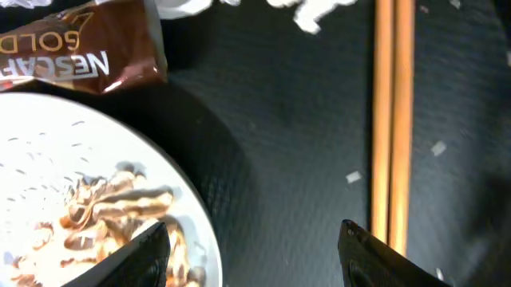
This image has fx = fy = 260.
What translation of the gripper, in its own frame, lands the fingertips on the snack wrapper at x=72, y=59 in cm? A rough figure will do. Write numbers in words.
left by eight centimetres, up by six centimetres, forward by five centimetres
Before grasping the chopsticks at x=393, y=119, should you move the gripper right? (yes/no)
yes
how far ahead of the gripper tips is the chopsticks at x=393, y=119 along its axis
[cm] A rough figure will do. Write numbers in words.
five centimetres
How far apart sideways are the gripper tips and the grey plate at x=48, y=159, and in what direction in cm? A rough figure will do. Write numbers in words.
left by twelve centimetres
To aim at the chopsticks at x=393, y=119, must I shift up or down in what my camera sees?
up
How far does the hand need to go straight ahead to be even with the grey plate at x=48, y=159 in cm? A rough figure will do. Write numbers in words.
six centimetres
